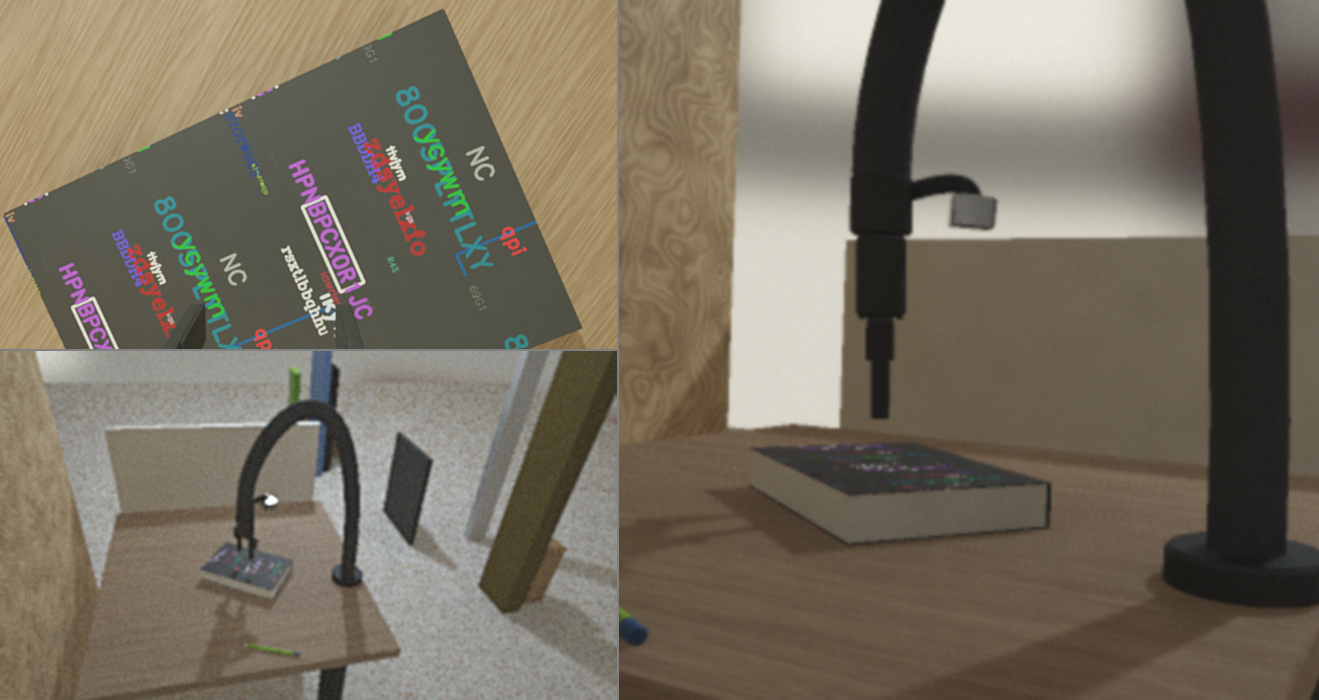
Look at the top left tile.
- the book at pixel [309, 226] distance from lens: 7 inches
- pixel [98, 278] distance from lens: 7 inches
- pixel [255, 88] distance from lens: 8 inches
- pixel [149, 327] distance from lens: 7 inches
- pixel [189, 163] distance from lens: 7 inches
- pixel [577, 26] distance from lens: 8 inches
